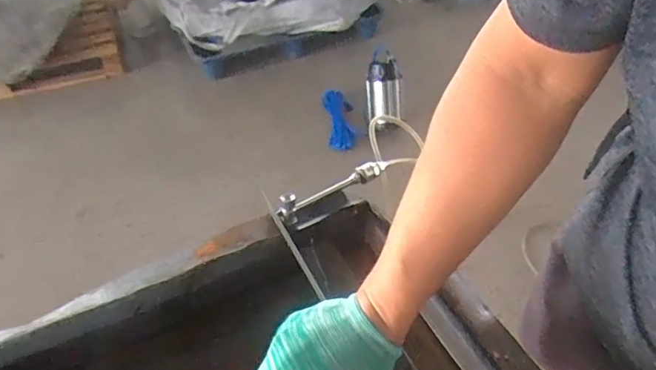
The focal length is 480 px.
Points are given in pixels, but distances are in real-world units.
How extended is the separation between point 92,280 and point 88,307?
1.092 metres

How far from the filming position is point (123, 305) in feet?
1.732

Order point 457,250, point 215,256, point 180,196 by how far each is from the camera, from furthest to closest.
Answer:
point 180,196 → point 215,256 → point 457,250

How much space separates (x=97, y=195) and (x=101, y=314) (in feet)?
4.194

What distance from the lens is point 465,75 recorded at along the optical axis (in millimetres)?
377

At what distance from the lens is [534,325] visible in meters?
0.760

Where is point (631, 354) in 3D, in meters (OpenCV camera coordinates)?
(0.294, 0.164, 0.469)

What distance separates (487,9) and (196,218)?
1773 millimetres

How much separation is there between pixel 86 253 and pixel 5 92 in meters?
0.938

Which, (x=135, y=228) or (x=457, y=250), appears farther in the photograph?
(x=135, y=228)

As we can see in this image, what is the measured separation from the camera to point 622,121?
465mm

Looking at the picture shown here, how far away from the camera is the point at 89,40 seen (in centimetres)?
211.9

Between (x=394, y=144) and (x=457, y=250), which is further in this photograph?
(x=394, y=144)

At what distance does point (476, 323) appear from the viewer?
486mm

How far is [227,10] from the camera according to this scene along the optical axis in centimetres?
200.0

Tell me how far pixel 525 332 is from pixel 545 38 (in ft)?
1.999

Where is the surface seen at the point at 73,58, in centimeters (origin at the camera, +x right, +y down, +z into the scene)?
(-110.8, -54.7, 210.4)

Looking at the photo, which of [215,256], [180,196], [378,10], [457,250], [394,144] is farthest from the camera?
[378,10]

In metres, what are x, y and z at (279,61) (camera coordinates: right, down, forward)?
(-0.213, -0.537, 2.108)

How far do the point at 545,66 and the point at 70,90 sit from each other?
88.61 inches

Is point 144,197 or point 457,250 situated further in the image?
point 144,197

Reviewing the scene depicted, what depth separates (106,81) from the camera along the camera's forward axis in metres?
2.230

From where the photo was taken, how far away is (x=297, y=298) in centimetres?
63.7
